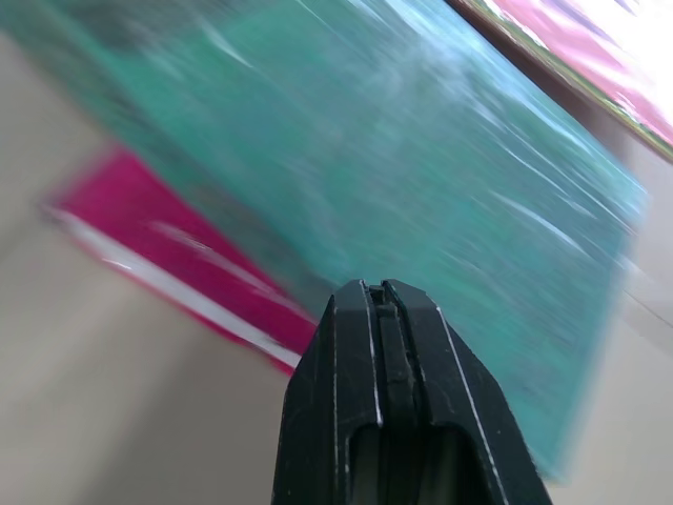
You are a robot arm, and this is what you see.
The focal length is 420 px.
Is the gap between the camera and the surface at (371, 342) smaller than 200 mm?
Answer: yes
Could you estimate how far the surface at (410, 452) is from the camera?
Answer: 60 mm
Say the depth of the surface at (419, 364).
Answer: 64 mm
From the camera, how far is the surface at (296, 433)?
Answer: 58 mm
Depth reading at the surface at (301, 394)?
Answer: 63 mm
